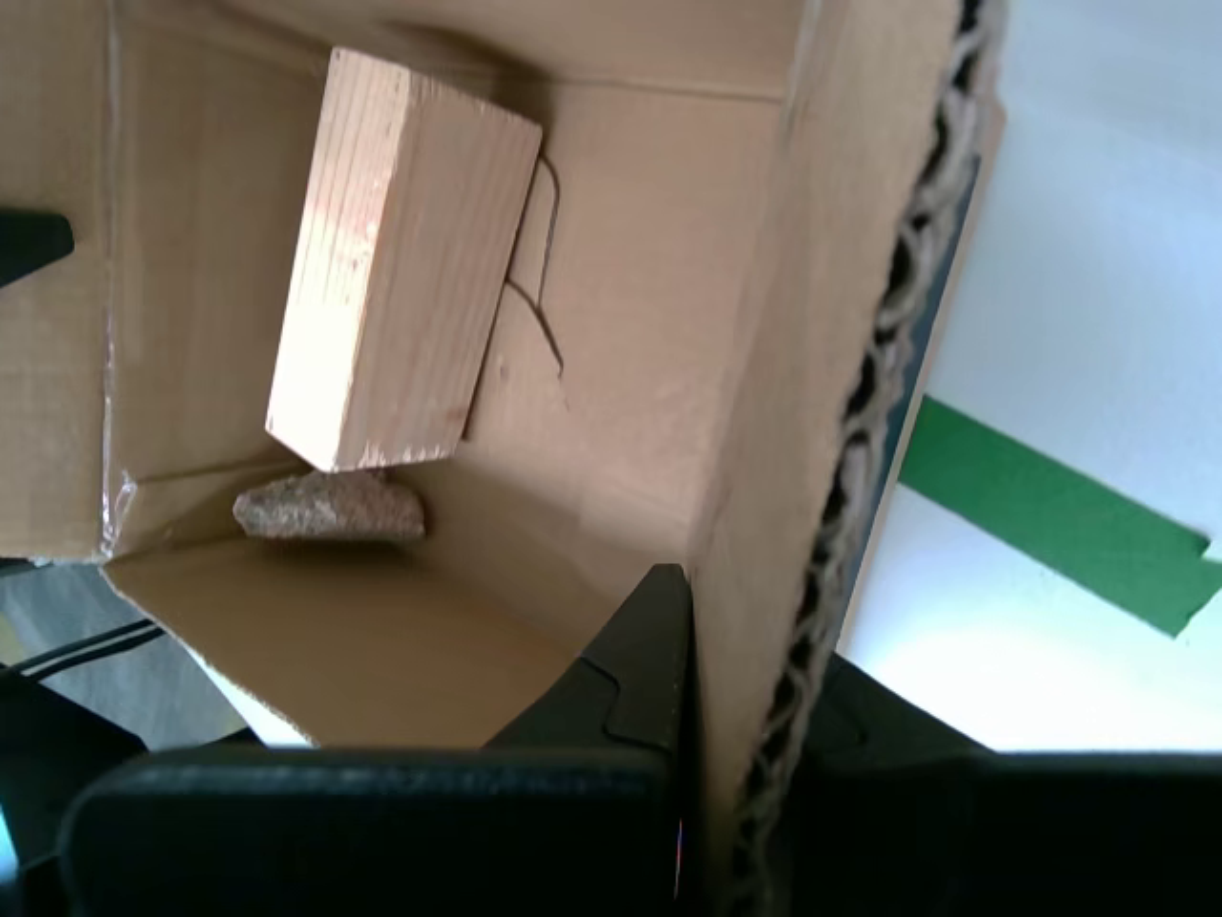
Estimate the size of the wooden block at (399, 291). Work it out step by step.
Real size: about 12.1 cm
Edge pixels: (367, 467), (438, 82)
Size in the image = sqrt((438 - 367)^2 + (467 - 82)^2) = 391 px
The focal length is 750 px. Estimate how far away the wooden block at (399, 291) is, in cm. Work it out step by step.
Depth = focal length * real size / size in the image = 750 * 12.1 / 391 = 23.2 cm
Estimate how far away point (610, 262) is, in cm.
24.3
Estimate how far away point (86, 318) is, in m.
0.235
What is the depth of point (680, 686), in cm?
7.0
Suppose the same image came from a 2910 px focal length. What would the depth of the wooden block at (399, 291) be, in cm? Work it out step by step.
Depth = focal length * real size / size in the image = 2910 * 12.1 / 391 = 90.1 cm
